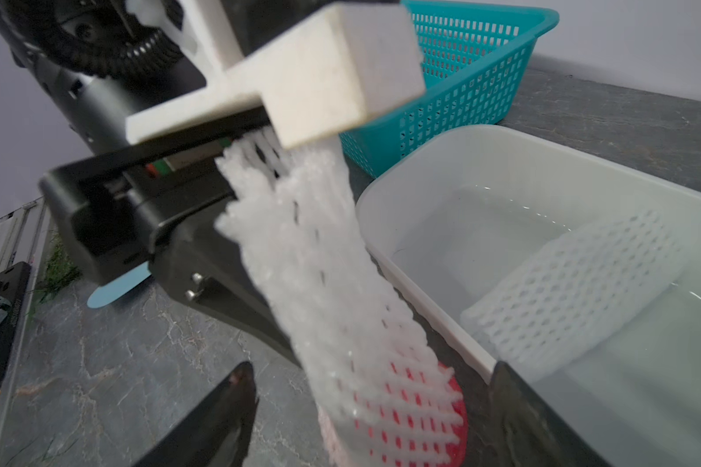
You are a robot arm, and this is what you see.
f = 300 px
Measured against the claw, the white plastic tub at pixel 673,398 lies right.
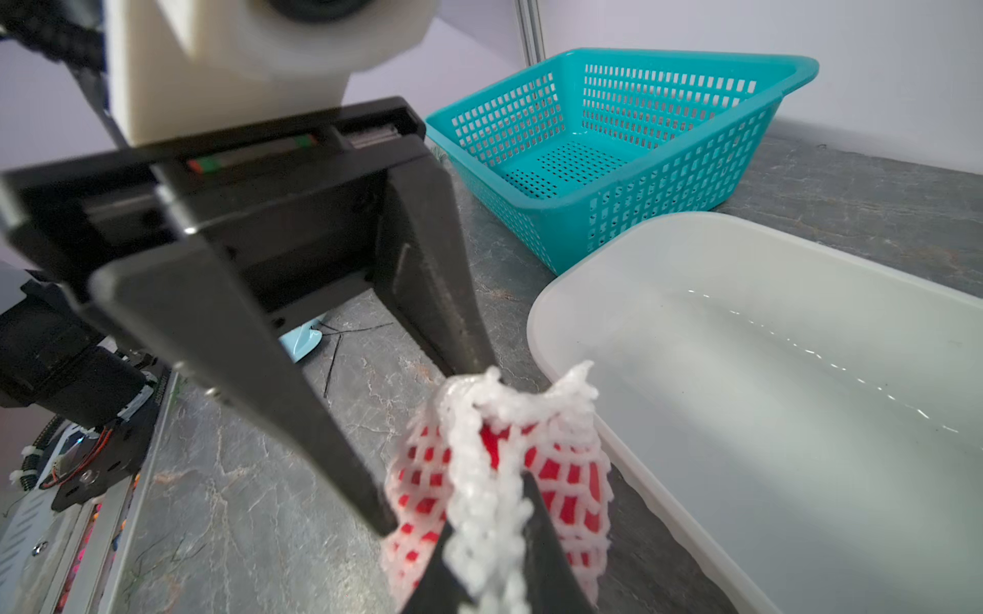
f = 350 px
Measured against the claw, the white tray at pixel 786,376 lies right.
